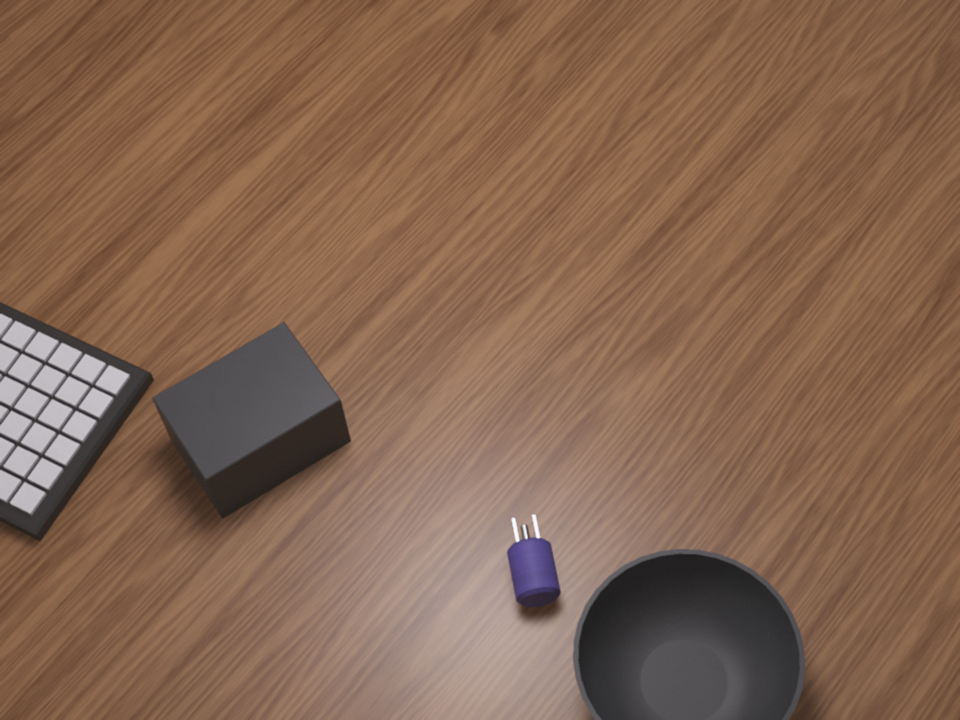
Input: Measure the straight-line distance from point [32, 491] to the box at [253, 419]. Measure in millimeters. Use a full sentence.
Output: distance from point [32, 491] to the box at [253, 419] is roughly 153mm
Input: Camera distance of the bowl at [688, 642], in millimeters? Use a full sentence.
Output: The distance between the camera and the bowl at [688, 642] comes out to 1005mm.
Input: Please report the distance between the lens and the box at [253, 419]. Measure in millimeters. Use a full sentence.
Output: The distance between the lens and the box at [253, 419] is 1033mm.
Input: Where along the depth axis is the plug at [533, 569], counting from the camera, in millimeters? Use a full sentence.
Output: Judging by eye, the plug at [533, 569] is 1008mm from the camera.
Input: Please compute the straight-line distance between point [261, 382] and the plug at [533, 569]. Measure in millimeters. Use a full sentence.
Output: The real-world distance between point [261, 382] and the plug at [533, 569] is approximately 205mm.
Input: Is point [227, 253] less than 680mm away from where the picture was taken?
Output: no
Input: How far off is point [32, 491] from whoever took this picture, in millimeters? Use a full sentence.
Output: From the lens, point [32, 491] is about 1061mm away.
